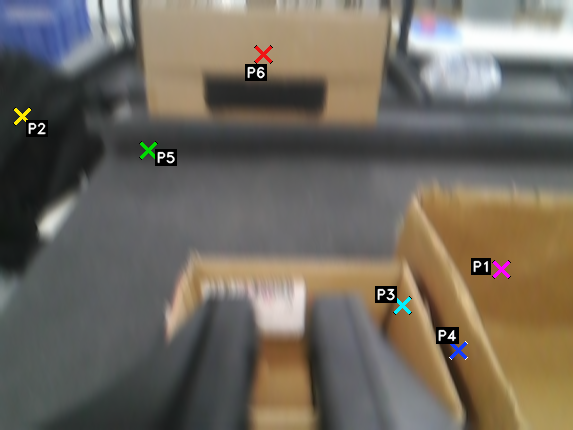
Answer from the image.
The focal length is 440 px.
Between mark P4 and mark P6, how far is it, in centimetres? 64.8 cm.
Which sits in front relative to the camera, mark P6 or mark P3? Mark P3.
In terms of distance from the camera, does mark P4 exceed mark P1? No.
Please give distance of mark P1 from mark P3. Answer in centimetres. 18.1 cm.
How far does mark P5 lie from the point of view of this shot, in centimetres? 91.5 cm.
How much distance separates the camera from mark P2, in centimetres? 97.4 cm.
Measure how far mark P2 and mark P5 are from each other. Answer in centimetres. 30.7 cm.
